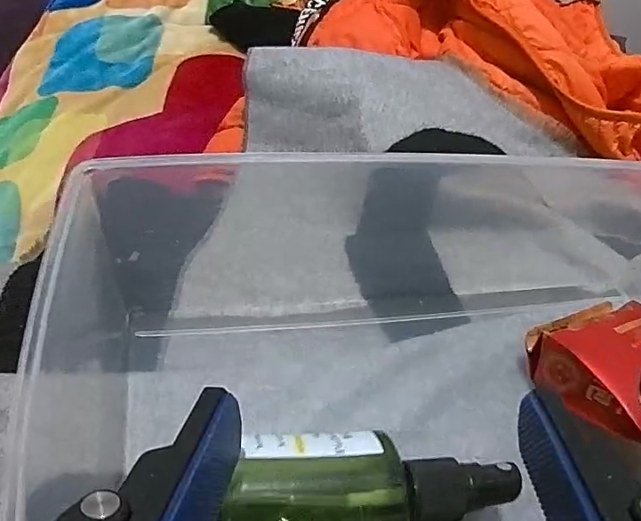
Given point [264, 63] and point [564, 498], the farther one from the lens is point [264, 63].
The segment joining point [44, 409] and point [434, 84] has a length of 32.3 cm.
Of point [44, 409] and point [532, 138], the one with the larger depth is point [532, 138].
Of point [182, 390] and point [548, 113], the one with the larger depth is point [548, 113].
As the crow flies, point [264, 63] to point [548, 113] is 23.1 cm.
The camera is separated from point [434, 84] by 35.7 cm.
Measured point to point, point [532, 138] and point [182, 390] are 33.4 cm apart.
